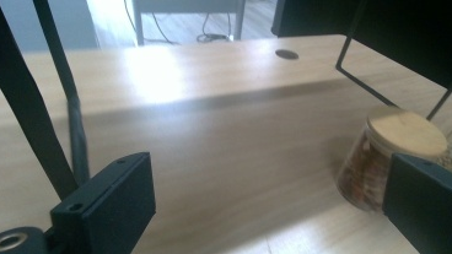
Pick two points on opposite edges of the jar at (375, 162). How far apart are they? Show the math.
True span: about 9.7 cm
Opposite edges: (342, 195), (421, 117)
Span in the image = sqrt((421 - 342)^2 + (195 - 117)^2) = 111 px
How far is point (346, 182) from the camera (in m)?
0.25
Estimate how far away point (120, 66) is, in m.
0.38
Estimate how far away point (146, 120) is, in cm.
30.0
